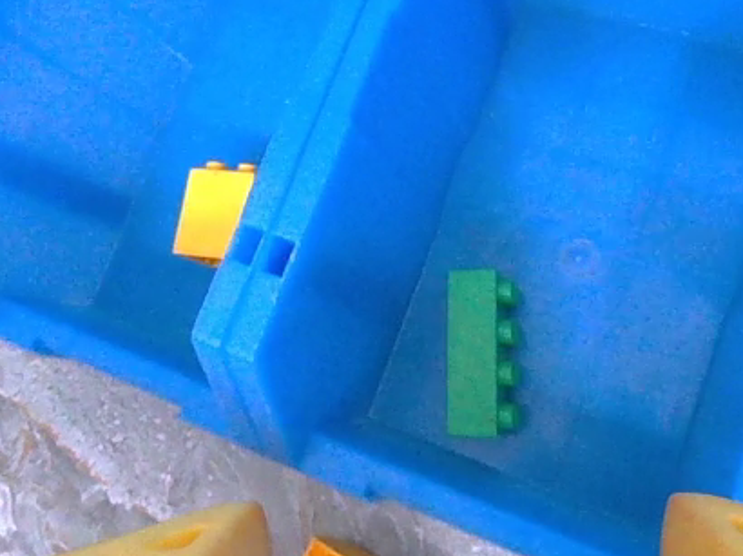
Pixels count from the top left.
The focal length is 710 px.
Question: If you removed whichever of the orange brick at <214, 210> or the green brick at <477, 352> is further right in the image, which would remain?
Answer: the orange brick

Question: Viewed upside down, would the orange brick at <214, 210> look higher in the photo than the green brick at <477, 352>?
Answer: no

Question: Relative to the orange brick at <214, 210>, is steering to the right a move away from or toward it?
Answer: away from

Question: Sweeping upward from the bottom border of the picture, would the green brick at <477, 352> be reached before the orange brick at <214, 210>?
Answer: yes

